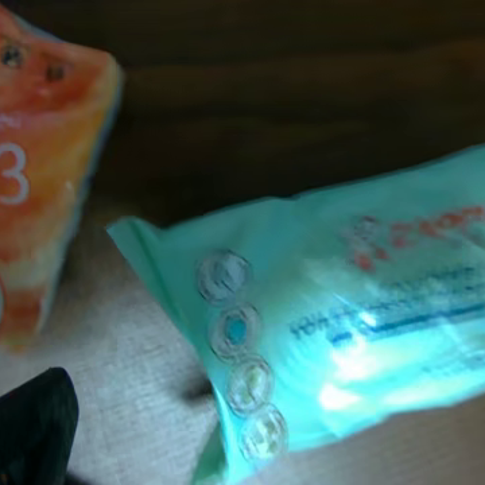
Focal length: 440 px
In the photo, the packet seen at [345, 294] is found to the right of the gripper.
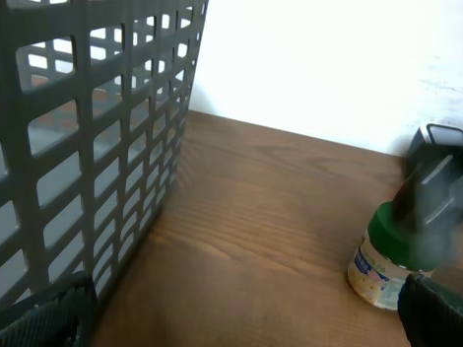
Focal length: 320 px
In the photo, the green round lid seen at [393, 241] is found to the right of the gripper.
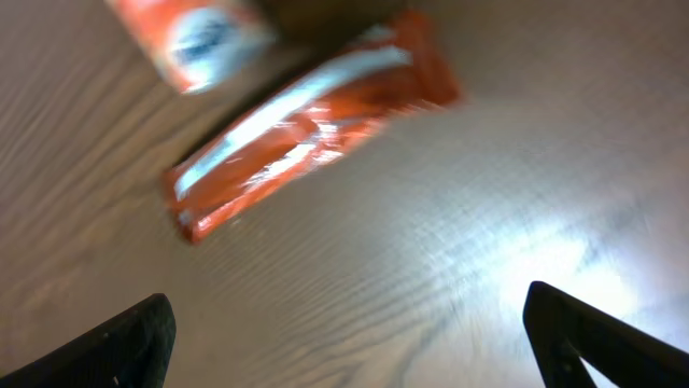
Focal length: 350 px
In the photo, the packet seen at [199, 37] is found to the left of the gripper.
